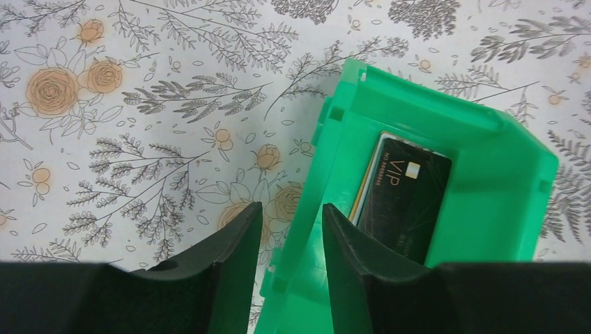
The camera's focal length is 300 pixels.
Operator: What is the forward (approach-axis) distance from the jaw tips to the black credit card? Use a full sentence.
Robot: Counting only the direction the gripper points, the black credit card is ahead of the jaw tips by 4.7 centimeters.
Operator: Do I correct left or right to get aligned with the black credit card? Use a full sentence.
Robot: From the hand's current position, the black credit card is to the right.
